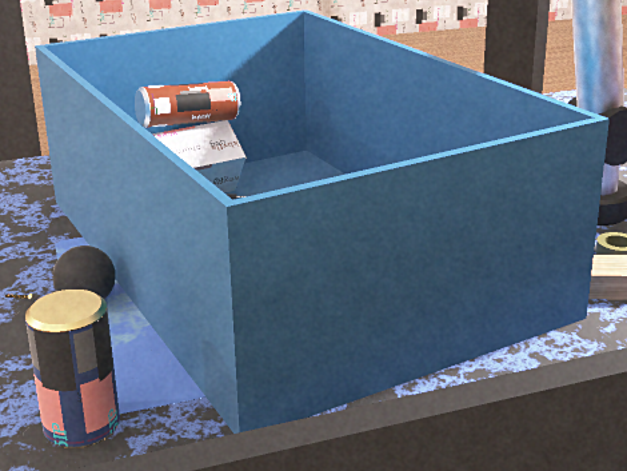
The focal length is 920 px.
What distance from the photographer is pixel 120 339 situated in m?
0.951

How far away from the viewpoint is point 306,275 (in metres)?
0.769

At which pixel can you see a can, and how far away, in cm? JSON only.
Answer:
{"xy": [74, 367], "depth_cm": 75.7}

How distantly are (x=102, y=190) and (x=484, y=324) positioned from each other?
44.6 centimetres

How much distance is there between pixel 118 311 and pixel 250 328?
0.948 ft

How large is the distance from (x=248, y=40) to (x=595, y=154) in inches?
23.50

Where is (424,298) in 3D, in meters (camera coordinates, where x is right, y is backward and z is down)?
(0.102, -0.847, 0.057)

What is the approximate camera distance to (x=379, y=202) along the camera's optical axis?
2.553ft

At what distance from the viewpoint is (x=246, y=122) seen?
136.4 centimetres

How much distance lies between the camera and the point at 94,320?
754mm

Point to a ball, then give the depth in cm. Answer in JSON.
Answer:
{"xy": [84, 271], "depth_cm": 97.3}

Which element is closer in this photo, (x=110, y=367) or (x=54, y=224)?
(x=110, y=367)

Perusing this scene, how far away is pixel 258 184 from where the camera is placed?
131.2 cm

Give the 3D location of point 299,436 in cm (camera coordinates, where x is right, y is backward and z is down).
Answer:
(-0.7, -46.0, 9.9)

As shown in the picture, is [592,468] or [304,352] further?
[304,352]

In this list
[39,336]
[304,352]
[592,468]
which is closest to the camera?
[592,468]

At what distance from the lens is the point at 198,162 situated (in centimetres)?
120.9

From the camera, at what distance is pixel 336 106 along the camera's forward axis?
131.9cm

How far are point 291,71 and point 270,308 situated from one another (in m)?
0.679
